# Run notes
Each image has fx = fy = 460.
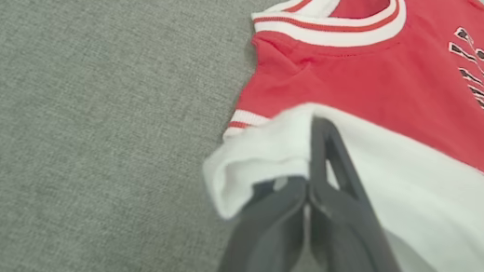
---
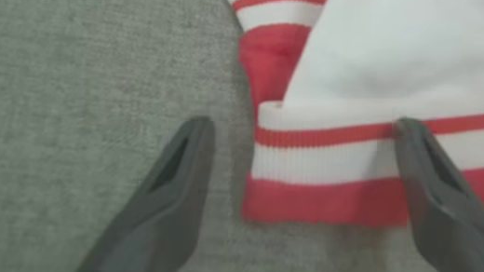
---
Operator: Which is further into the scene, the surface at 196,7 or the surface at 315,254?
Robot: The surface at 196,7
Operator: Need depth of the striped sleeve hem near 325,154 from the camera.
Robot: 10.1cm
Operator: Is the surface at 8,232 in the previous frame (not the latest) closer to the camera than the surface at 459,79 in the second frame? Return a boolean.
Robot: False
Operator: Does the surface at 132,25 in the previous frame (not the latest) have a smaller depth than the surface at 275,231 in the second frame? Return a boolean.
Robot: False
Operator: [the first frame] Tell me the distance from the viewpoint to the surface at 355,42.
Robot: 25.2cm
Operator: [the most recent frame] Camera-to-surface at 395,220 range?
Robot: 10.5cm
